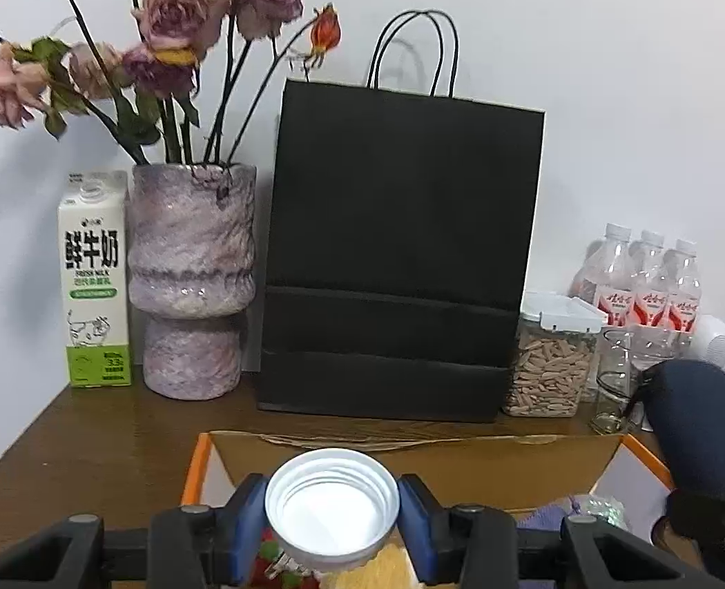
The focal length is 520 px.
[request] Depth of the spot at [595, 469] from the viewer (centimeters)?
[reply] 38.1 centimeters
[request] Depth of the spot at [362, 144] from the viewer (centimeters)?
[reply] 47.8 centimeters
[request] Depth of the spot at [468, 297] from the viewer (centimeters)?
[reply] 51.0 centimeters
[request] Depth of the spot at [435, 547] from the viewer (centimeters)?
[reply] 9.6 centimeters
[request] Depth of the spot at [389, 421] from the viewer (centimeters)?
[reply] 52.5 centimeters
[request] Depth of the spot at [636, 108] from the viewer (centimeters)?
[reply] 58.4 centimeters
